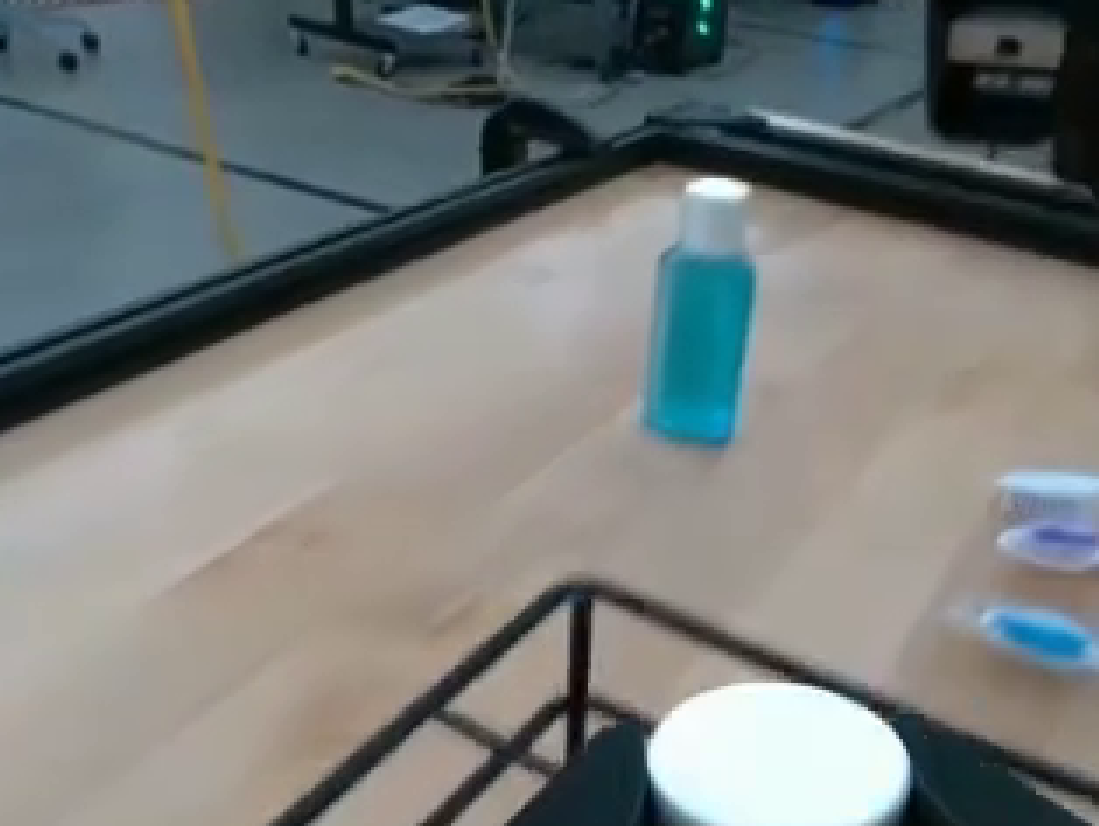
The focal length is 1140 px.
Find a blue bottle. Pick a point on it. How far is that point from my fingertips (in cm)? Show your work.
Where the fingertips would meet: at (758, 765), depth ≈ 11.0 cm
Blue bottle: at (701, 313), depth ≈ 39.1 cm
Ahead = object depth - fingertip depth = 39.1 - 11.0 = 28.1 cm
Right of the fingertips ≈ 0.7 cm
Down from the fingertips ≈ -10.7 cm
Straight-line distance = √(ahead² + right² + down²) = √(28.1² + 0.7² + (-10.7)²) = 30.1 cm
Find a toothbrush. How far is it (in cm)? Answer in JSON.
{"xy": [1058, 544], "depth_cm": 35.9}
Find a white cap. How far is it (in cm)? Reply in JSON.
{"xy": [771, 761], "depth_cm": 9.6}
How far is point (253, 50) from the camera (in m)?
4.679
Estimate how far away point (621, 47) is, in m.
4.781
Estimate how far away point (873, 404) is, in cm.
45.8
